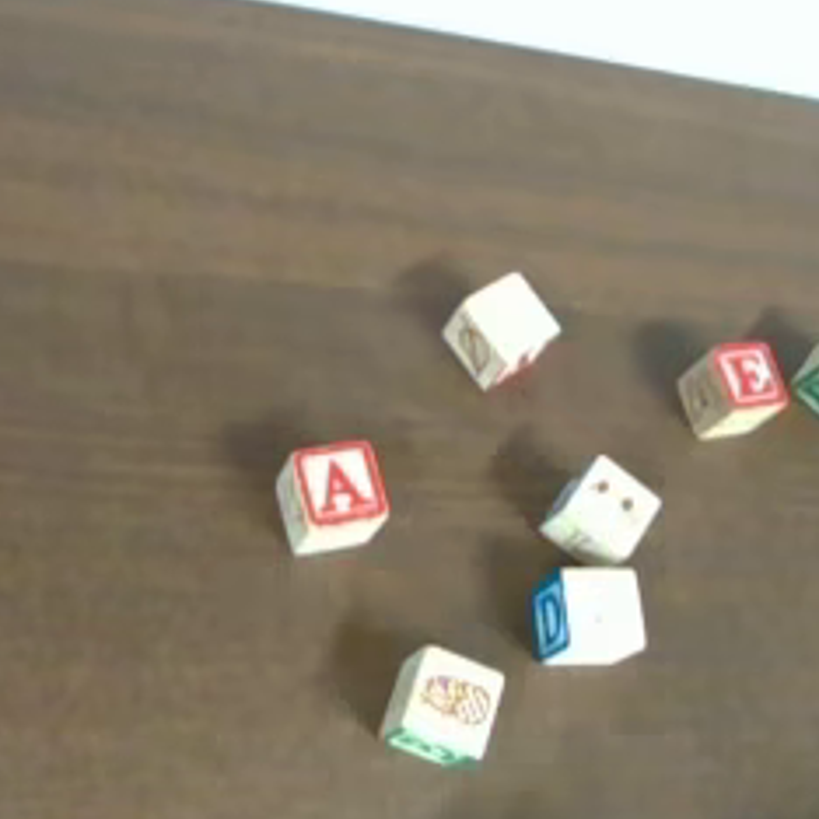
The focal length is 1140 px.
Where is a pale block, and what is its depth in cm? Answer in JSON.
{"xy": [498, 330], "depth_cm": 45.6}
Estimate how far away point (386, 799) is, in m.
0.401
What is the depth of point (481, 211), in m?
0.516
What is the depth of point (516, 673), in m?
0.435
